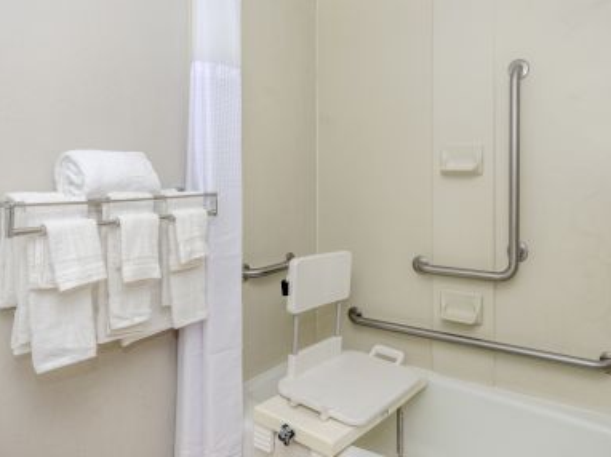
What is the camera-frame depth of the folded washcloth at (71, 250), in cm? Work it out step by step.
Edge pixels: (69, 218), (80, 287)
Real size across the view ≈ 16.3 cm
Apparent size = sqrt((80 - 69)^2 + (287 - 218)^2) = 70 px
Focal length ≈ 440 px
Distance = focal length * real size / apparent size = 440 * 16.3 / 70 = 102.5 cm
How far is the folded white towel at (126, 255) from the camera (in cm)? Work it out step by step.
Edge pixels: (128, 192), (126, 335)
Real size across the view ≈ 38.1 cm
Apparent size = sqrt((128 - 126)^2 + (335 - 192)^2) = 143 px
Distance = focal length * real size / apparent size = 440 * 38.1 / 143 = 117.2 cm
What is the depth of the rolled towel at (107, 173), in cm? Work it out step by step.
Edge pixels: (53, 172), (157, 173)
Real size across the view ≈ 26.9 cm
Apparent size = sqrt((157 - 53)^2 + (173 - 172)^2) = 104 px
Distance = focal length * real size / apparent size = 440 * 26.9 / 104 = 113.8 cm
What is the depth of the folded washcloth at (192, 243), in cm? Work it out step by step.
Edge pixels: (189, 208), (188, 267)
Real size across the view ≈ 17.9 cm
Apparent size = sqrt((189 - 188)^2 + (267 - 208)^2) = 59 px
Distance = focal length * real size / apparent size = 440 * 17.9 / 59 = 133.5 cm
